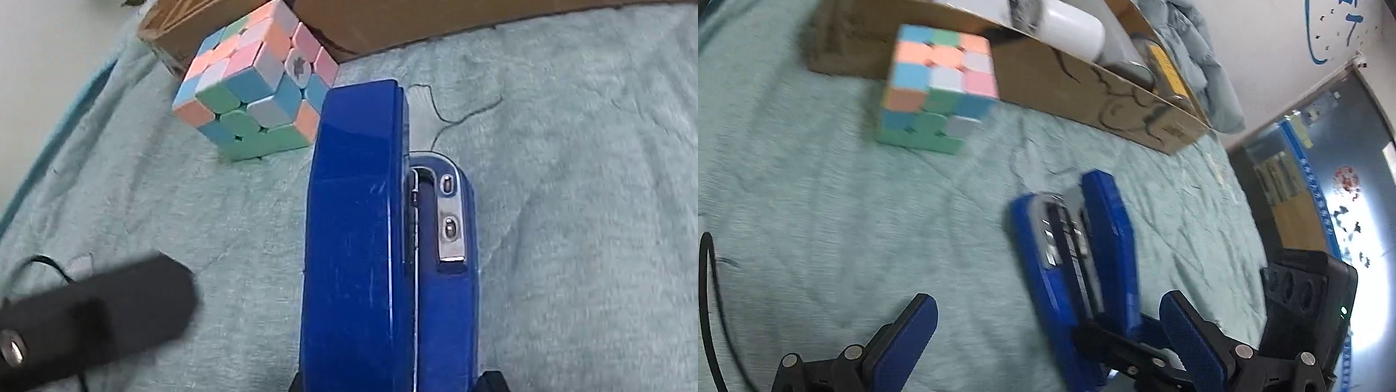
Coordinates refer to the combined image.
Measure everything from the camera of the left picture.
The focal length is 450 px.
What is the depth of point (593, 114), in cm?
15.4
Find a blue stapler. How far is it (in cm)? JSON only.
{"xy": [385, 300], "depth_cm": 11.1}
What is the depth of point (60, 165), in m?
0.36
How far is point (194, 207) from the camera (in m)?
0.25
